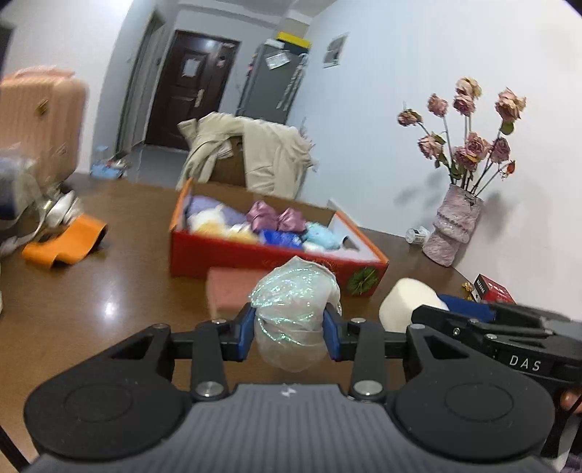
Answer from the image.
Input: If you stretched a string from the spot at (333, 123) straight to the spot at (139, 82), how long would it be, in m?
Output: 3.07
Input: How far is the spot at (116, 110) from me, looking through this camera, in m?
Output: 2.40
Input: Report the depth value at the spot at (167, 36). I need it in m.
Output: 3.06
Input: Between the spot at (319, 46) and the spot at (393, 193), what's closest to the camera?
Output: spot at (393, 193)
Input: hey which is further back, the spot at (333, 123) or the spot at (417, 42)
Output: spot at (333, 123)
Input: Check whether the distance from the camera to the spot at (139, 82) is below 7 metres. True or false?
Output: true
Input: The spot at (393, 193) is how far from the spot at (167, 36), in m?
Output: 4.34
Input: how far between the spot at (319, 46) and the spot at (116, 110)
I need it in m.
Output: 2.37
